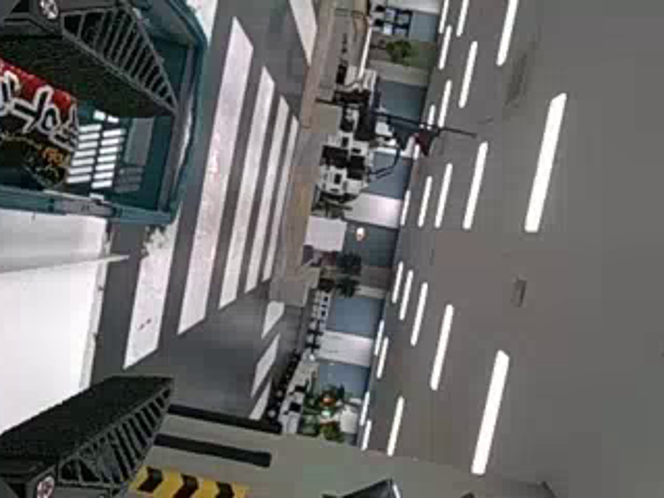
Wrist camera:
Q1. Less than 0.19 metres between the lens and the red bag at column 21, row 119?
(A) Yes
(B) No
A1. B

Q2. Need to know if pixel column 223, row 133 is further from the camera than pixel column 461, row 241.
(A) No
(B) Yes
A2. A

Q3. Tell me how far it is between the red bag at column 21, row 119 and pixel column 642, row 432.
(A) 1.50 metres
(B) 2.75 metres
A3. B

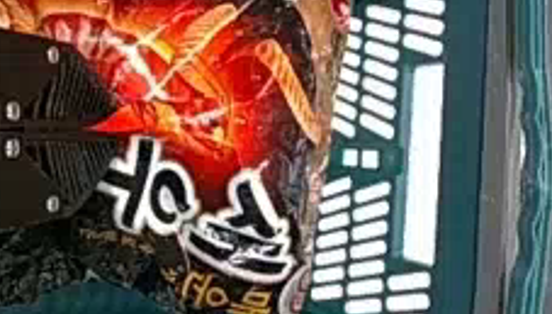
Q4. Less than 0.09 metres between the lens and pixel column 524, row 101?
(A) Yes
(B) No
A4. B

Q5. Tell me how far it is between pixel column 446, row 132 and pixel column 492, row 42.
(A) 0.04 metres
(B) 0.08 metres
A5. A

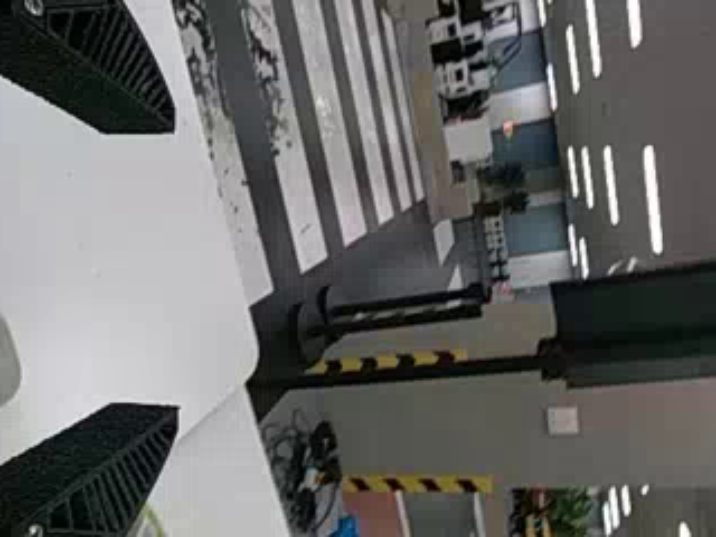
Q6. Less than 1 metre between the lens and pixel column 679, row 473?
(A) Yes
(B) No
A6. B

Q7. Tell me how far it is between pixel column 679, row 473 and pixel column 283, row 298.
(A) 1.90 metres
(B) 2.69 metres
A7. A

